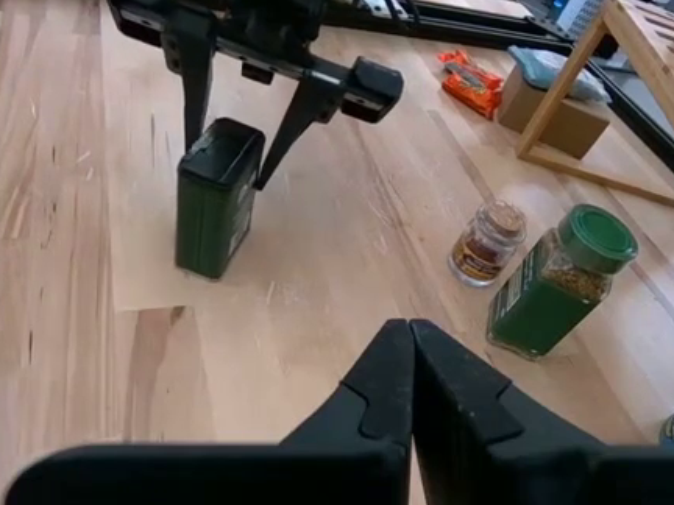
Input: Would you say the point at (319, 92) lies more than 0.2m from where the camera is? True or false?
Output: true
Input: So is the point at (481, 151) further from the camera than 0.33m, would you say? True or false?
Output: true
Input: The point at (290, 413) — depth in m?
Output: about 0.28m
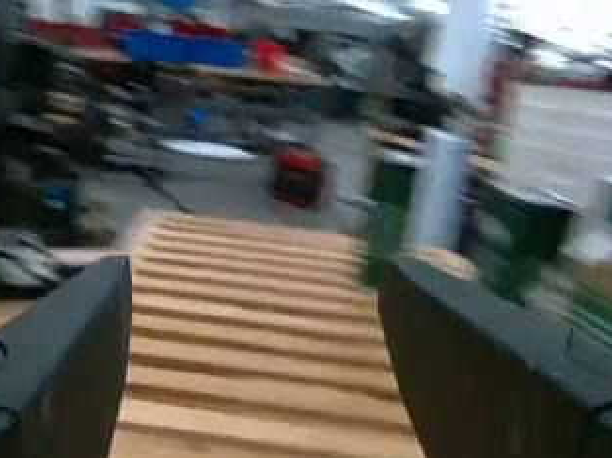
Input: Would you say the point at (34, 44) lies more than 1m from where the camera is? True or false?
Output: false
Input: So is the point at (567, 411) further from the camera than 0.033m, would you say? True or false?
Output: true
Input: The point at (231, 18) — depth in m?
Output: about 4.64m
